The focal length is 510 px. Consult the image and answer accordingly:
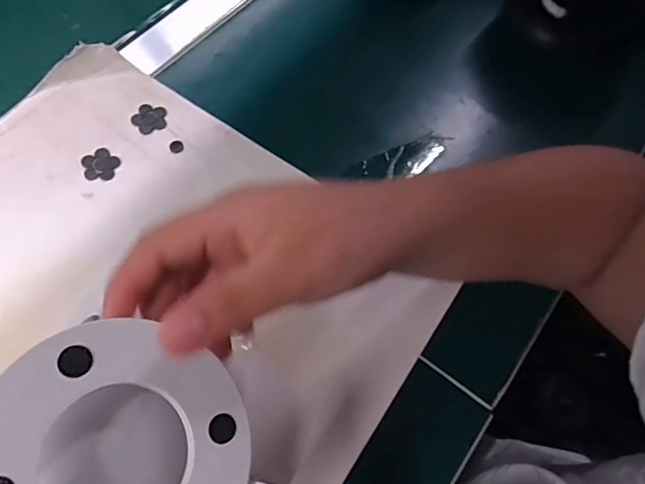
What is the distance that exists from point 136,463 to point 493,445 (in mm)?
345

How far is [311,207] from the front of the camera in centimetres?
19.3

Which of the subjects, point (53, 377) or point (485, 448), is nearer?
point (53, 377)

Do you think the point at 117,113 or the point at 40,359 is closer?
the point at 40,359

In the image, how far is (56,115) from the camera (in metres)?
0.383

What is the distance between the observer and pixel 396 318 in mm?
325

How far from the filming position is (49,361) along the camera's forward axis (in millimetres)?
165

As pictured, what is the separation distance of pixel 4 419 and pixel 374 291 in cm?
21.9

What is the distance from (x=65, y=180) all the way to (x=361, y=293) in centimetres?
22.6

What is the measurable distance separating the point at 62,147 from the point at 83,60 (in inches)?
3.09

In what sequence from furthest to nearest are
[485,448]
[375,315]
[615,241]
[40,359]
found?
[485,448] > [375,315] > [615,241] > [40,359]

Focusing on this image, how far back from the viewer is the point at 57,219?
0.349 meters

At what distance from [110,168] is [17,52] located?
148 millimetres

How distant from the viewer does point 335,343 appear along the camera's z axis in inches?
12.63

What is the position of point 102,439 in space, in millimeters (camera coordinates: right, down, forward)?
(-79, 70, 181)

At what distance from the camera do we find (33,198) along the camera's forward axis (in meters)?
0.355

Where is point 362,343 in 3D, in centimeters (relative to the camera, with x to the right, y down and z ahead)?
(2.5, 6.5, 32.1)

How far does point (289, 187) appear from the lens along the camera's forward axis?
0.196 meters

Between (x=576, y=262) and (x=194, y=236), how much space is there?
0.228 m

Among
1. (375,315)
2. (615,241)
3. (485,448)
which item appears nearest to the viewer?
(615,241)

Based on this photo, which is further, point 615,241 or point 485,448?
point 485,448

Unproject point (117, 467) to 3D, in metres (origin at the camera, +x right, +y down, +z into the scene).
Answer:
(-0.073, 0.081, 0.181)

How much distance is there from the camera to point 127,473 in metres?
0.182
